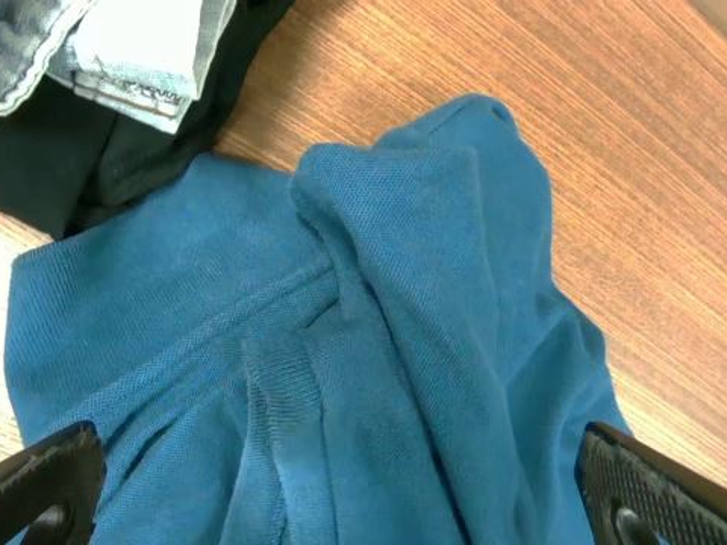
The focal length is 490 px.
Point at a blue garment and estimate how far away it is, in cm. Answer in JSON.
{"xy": [311, 338], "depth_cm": 17.1}
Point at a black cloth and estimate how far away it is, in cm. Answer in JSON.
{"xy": [65, 161], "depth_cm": 16.5}
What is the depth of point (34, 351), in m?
0.17
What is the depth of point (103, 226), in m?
0.19
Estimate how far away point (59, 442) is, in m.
0.08
